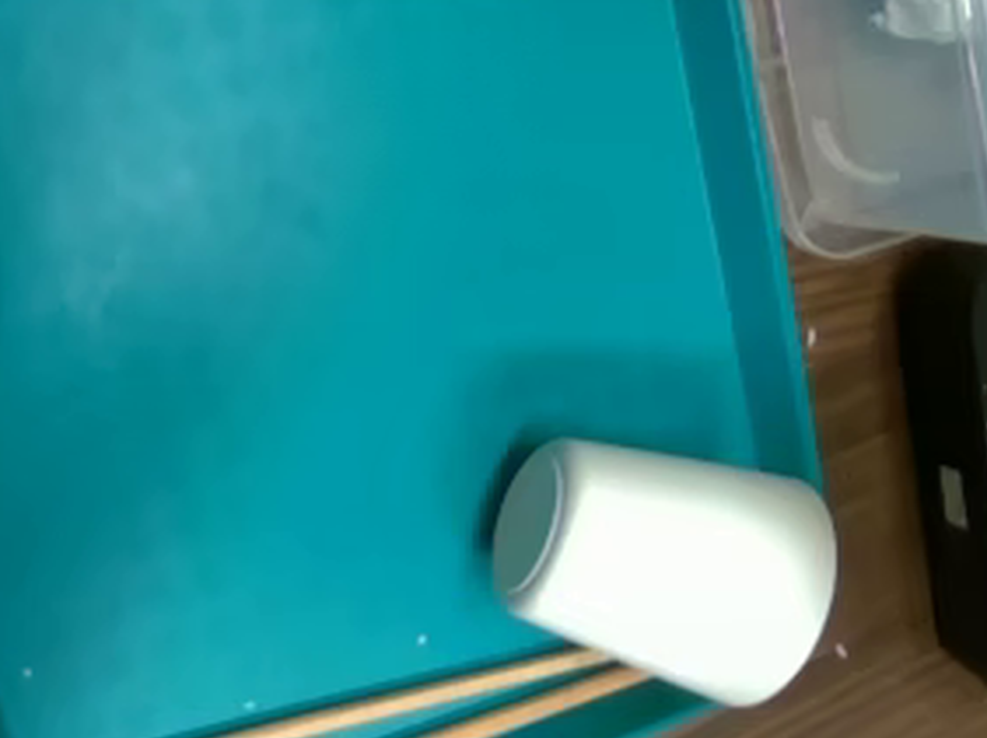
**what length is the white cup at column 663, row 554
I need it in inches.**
It's about 4.0 in long.

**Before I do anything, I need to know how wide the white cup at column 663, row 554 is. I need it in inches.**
2.5 in wide.

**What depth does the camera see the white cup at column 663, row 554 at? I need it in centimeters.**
Somewhere near 33.4 cm.

